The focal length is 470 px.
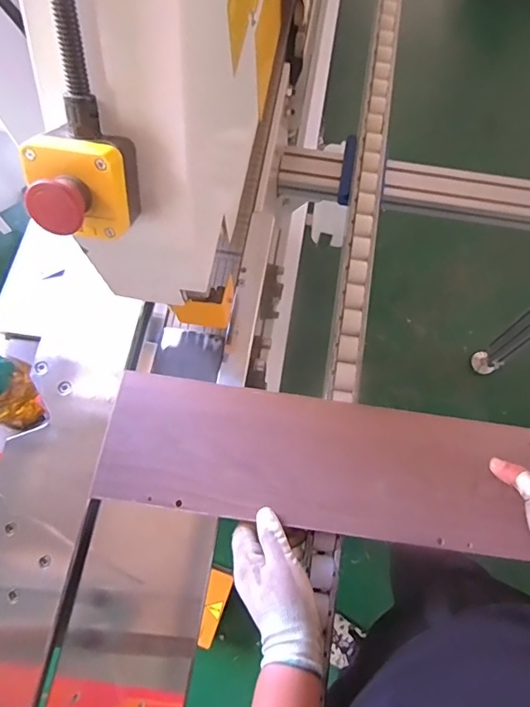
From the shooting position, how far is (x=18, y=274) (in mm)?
1001

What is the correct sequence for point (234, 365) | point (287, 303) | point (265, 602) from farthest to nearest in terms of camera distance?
point (287, 303)
point (234, 365)
point (265, 602)

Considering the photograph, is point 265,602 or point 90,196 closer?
point 90,196

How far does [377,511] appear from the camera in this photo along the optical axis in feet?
1.71

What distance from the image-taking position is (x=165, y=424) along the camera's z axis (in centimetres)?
54.8

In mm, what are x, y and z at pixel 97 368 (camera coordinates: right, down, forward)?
(-368, 34, 1075)

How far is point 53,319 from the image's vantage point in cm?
103.1

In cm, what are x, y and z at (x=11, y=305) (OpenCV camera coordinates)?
(-51.3, -9.7, 100.2)

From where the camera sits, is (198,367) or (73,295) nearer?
(198,367)

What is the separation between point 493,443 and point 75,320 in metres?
0.86

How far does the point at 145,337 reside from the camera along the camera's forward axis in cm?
61.8

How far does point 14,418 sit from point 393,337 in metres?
1.21

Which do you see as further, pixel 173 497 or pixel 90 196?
pixel 173 497

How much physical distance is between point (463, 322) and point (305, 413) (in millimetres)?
1266

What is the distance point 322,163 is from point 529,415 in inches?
44.19

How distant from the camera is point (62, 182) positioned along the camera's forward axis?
0.34 metres

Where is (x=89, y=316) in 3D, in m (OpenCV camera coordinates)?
(-0.378, -0.080, 1.056)

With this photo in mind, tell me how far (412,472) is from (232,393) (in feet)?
0.75

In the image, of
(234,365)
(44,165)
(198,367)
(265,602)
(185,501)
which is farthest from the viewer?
(234,365)

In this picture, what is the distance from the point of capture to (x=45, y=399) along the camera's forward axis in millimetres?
569

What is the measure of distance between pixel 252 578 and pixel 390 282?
134.2 cm

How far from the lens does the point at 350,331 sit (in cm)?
62.0

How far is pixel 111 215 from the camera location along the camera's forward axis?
376 millimetres
